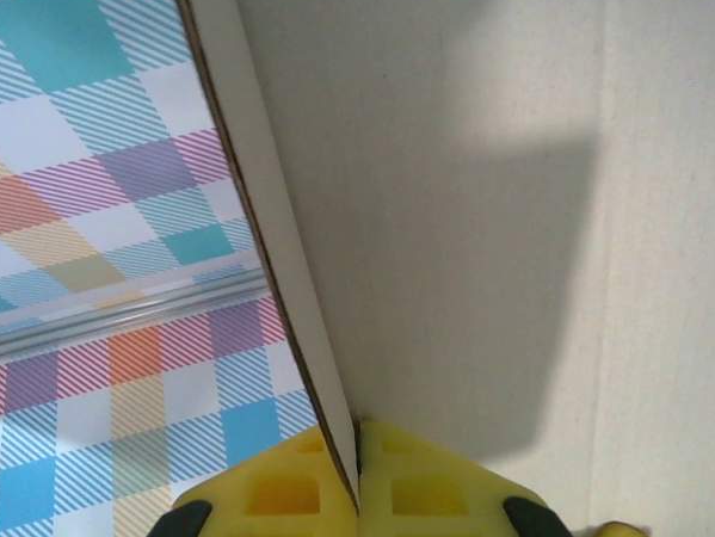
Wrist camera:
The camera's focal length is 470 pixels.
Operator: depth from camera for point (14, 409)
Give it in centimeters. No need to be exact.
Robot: Close to 75 cm.
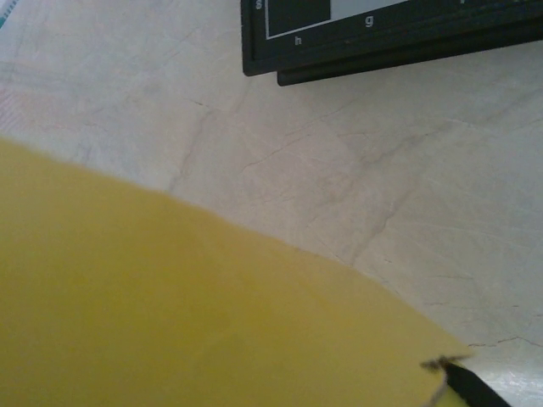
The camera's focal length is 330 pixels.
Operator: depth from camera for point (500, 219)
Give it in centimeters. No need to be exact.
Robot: Close to 17 cm.
